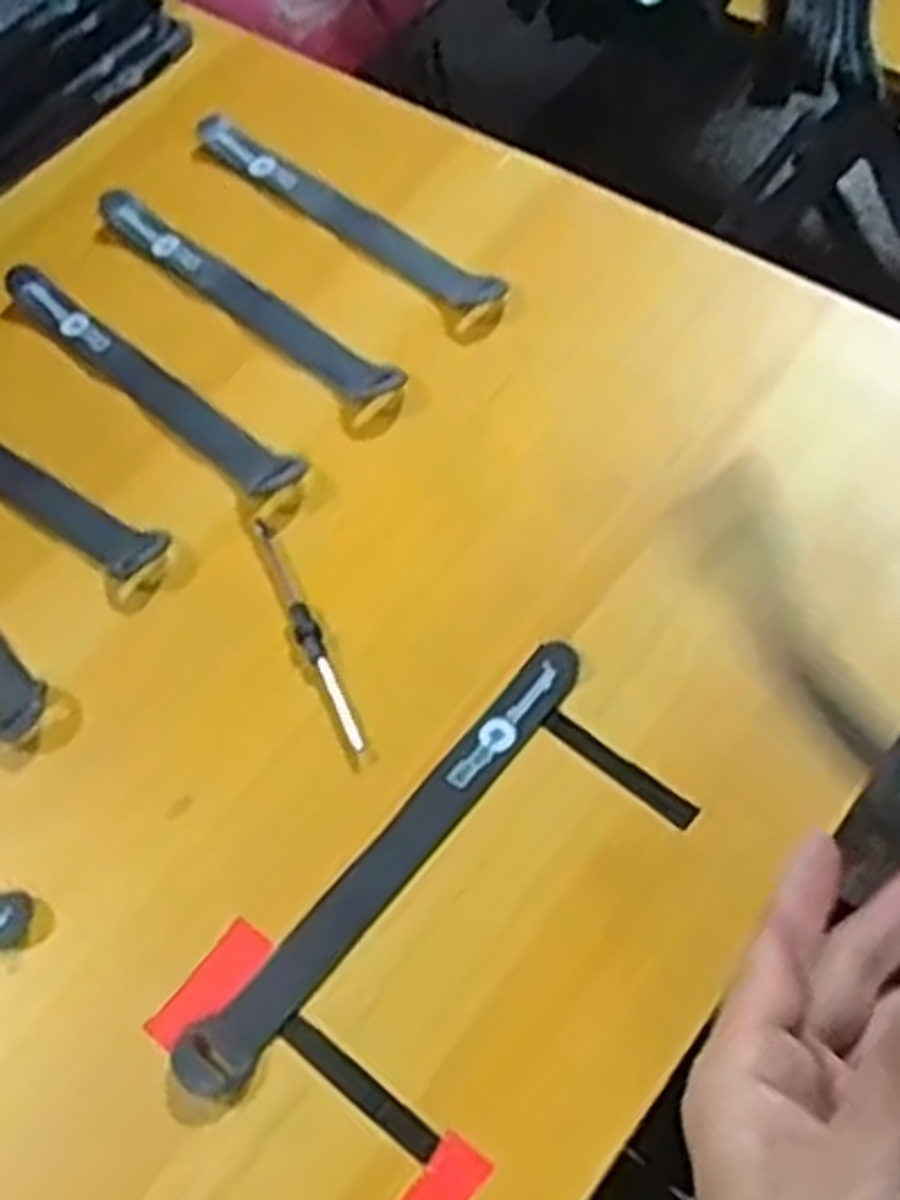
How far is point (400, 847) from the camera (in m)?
0.477
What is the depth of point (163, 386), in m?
0.601
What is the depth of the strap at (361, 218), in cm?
63.9
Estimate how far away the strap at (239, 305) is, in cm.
62.3
